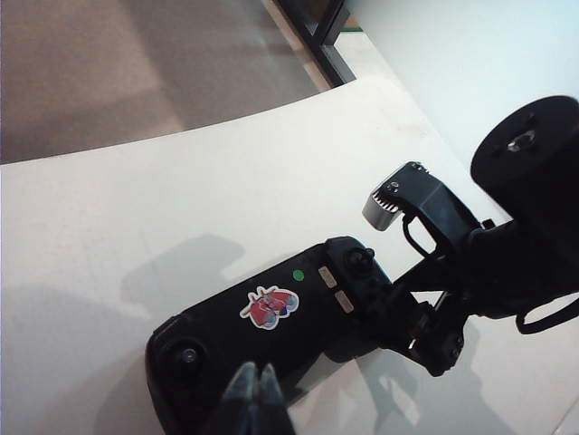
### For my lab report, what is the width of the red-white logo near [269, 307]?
about 4 cm

